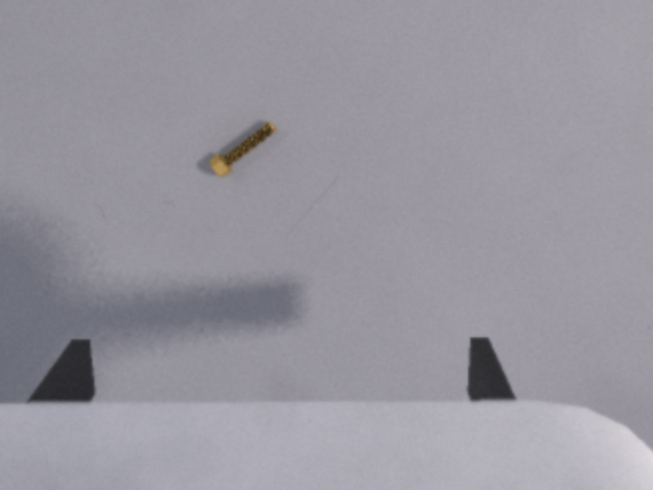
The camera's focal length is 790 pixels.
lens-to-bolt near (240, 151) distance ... 186 mm
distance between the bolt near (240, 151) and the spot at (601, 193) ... 87 mm
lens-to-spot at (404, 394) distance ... 211 mm
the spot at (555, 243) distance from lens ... 195 mm
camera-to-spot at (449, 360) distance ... 208 mm
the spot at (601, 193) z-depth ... 191 mm
